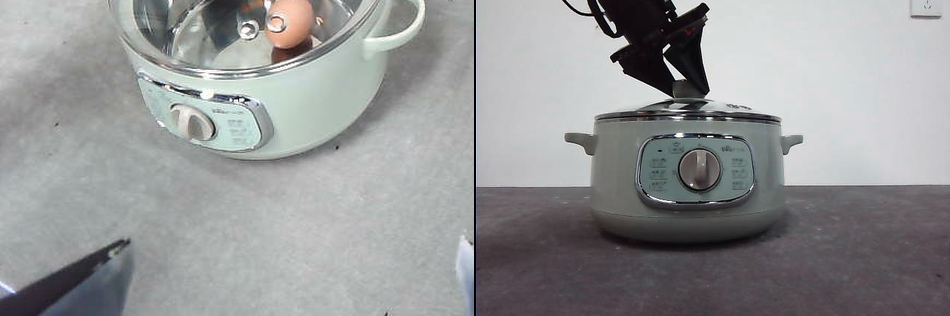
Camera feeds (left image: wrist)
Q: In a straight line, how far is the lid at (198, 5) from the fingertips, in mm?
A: About 412 mm
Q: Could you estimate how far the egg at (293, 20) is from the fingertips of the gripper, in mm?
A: About 332 mm
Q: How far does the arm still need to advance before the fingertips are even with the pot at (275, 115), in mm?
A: About 267 mm
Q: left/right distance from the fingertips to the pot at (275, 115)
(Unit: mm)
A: Left: 24 mm
